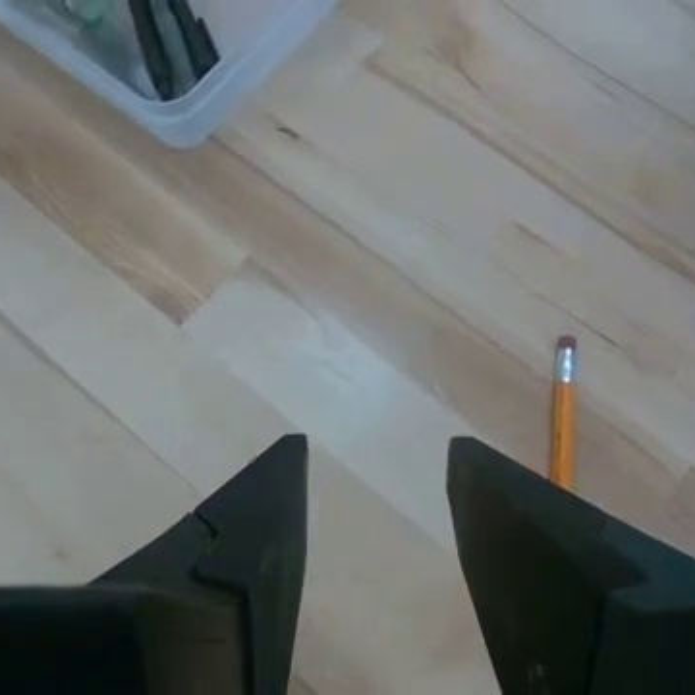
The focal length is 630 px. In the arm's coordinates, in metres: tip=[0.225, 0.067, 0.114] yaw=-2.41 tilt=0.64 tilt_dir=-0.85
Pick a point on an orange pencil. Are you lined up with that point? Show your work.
Orange pencil: at (564, 360)
Going straight down, the gripper lands at: (344, 499)
Gap right in the picture ≈ 0.091 m
Gap up in the picture ≈ 0.057 m
Picture right, in the arm's axes = (cos(yaw), sin(yaw)) = (cos(-2.41), sin(-2.41)) = (-0.744, -0.668)
Picture up, in the arm's axes = (-sin(yaw), cos(yaw)) = (0.668, -0.744)
Move = gap right × picture right + gap up × picture up = 0.091 × (-0.744, -0.668) + 0.057 × (0.668, -0.744) = (-0.030, -0.103) m
Target = tip + move = (0.225, 0.067) + (-0.030, -0.103) = (0.195, -0.036) m
Length of the move = √((-0.030)² + (-0.103)²) = 0.107 m
Lined up (within 0.02 m)? 0.107 ≥ 0.02, so no
